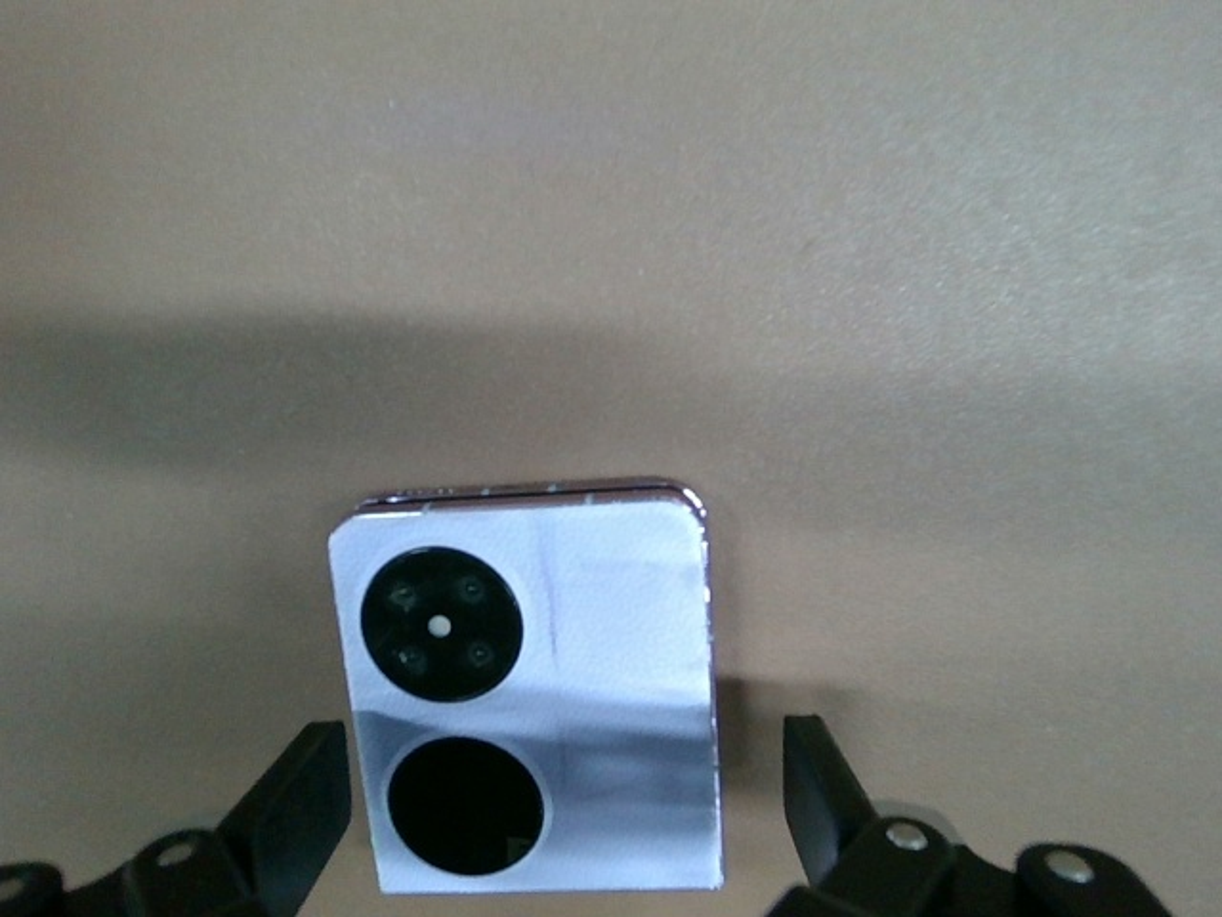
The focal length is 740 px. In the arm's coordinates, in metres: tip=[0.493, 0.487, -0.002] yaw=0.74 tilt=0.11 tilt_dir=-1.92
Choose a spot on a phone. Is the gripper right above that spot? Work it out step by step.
Phone: at (571, 629)
Spot straight below the gripper: (567, 730)
Gap right in the image ≈ 0.004 m
Gap up in the image ≈ 0.033 m
Image right, in the arm's axes = (cos(yaw), sin(yaw)) = (cos(0.74), sin(0.74)) = (0.738, 0.674)
Image up, in the arm's axes = (-sin(yaw), cos(yaw)) = (-0.674, 0.738)
Move = gap right × image right + gap up × image up = 0.004 × (0.738, 0.674) + 0.033 × (-0.674, 0.738) = (-0.019, 0.027) m
New position = tip + move = (0.493, 0.487) + (-0.019, 0.027) = (0.474, 0.514) m
Distance to move = √((-0.019)² + 0.027²) = 0.033 m
Lined up (within 0.02 m)? 0.033 ≥ 0.02, so no
